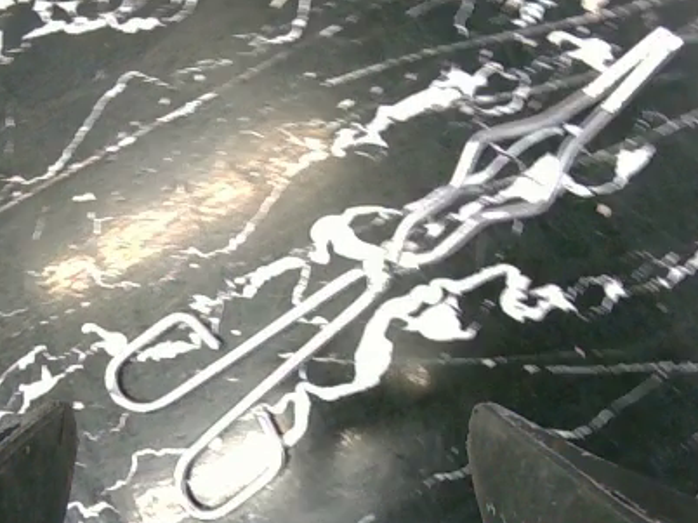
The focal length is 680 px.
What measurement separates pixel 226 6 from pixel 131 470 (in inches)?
7.51

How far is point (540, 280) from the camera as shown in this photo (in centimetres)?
25.0

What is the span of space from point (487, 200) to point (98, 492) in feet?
0.62

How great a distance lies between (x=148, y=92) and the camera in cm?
28.0

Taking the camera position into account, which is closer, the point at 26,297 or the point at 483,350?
the point at 483,350

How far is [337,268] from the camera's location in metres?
0.26

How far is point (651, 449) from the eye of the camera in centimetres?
23.7

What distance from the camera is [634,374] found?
0.791 feet

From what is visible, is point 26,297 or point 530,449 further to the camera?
point 26,297

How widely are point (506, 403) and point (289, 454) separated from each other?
0.08 metres

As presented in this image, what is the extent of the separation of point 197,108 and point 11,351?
0.13 meters

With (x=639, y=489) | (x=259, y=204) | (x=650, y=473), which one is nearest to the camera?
(x=639, y=489)

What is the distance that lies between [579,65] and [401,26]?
0.215 ft

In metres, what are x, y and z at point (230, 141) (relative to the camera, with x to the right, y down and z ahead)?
(-0.048, -0.047, 0.273)

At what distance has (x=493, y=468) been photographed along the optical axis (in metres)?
0.13

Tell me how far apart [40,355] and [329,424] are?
0.12 metres

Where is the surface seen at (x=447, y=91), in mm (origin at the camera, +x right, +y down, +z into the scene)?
(35, -62, 263)

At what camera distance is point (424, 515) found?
0.798 ft

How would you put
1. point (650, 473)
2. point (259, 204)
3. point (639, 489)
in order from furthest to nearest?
point (259, 204) > point (650, 473) > point (639, 489)

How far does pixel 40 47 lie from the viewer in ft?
0.95

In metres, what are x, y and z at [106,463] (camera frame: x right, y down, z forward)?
(-0.098, 0.081, 0.261)

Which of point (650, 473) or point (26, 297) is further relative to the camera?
point (26, 297)

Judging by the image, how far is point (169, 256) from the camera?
270mm
